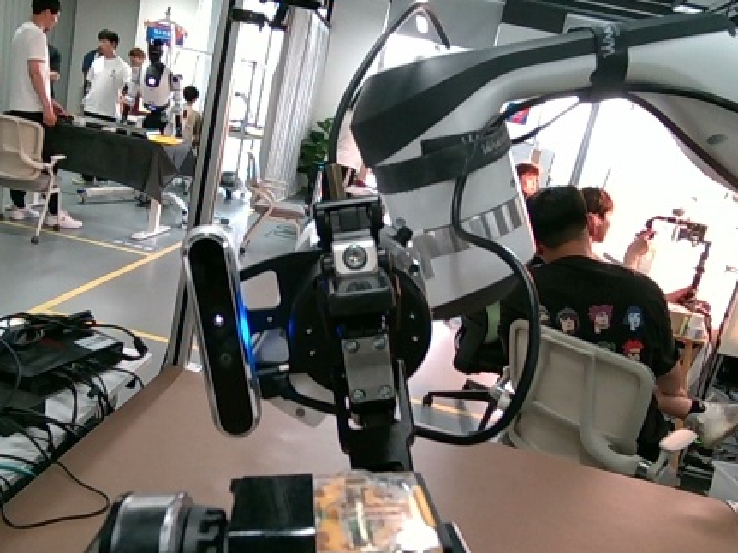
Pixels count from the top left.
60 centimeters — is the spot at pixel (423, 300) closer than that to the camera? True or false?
True.
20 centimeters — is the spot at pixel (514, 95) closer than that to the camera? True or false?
False.
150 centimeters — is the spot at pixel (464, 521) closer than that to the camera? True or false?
True.
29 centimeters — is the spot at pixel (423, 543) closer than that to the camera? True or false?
True.
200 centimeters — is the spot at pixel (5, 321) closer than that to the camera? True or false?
True.
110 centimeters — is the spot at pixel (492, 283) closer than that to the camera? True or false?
True.
